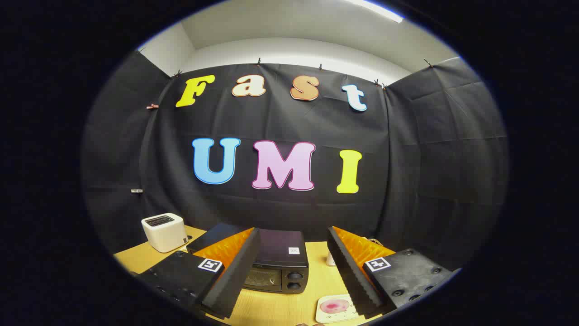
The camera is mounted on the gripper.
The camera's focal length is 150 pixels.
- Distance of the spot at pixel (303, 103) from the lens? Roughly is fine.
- about 916 mm
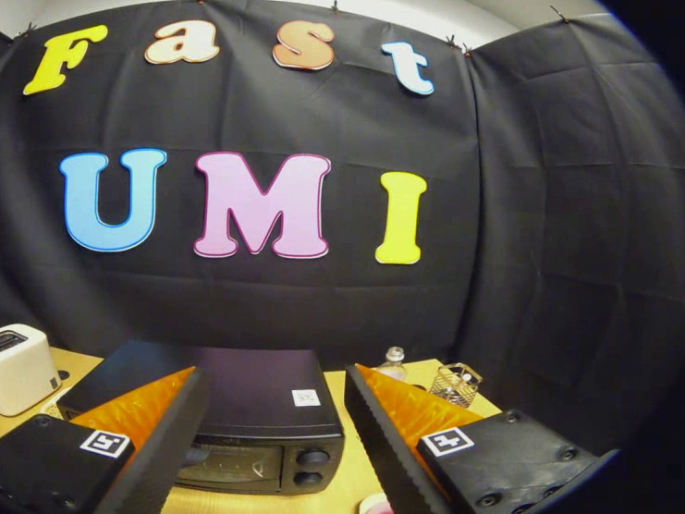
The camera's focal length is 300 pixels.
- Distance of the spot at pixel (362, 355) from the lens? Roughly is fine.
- about 903 mm
